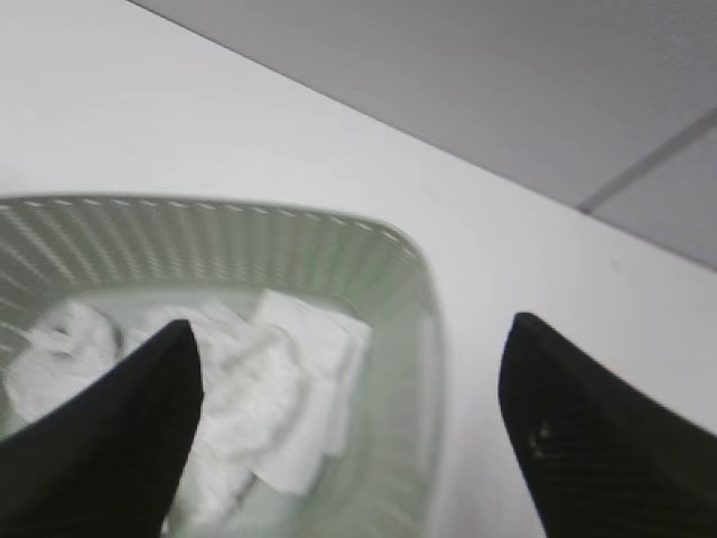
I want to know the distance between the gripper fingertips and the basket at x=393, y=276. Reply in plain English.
approx 11.4 cm
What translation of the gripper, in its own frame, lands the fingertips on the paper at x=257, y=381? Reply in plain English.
That's 4.6 cm left, 9.7 cm down and 11.9 cm forward.
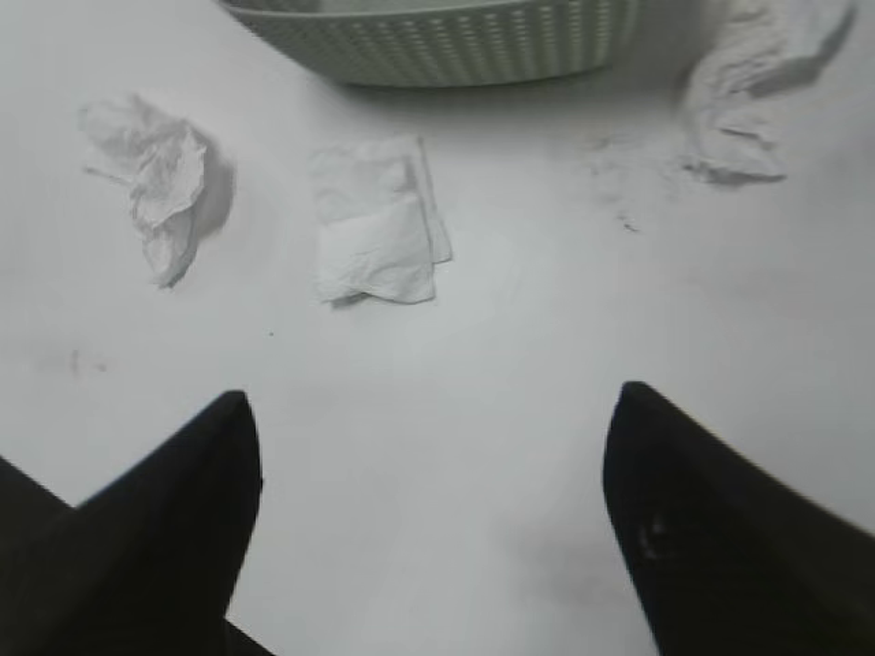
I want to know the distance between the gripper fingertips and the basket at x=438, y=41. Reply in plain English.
approx 21.3 cm
